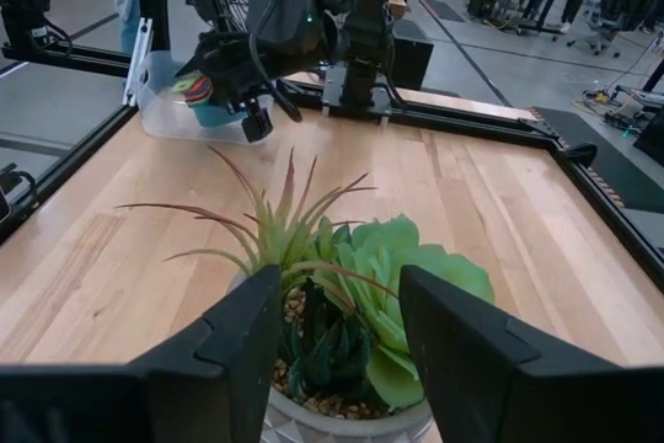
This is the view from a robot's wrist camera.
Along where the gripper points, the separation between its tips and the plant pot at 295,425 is 3.4 centimetres.
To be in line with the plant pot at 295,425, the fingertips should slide 1.5 centimetres left.
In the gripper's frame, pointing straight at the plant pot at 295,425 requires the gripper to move down.
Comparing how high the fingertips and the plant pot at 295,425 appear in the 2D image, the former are higher.
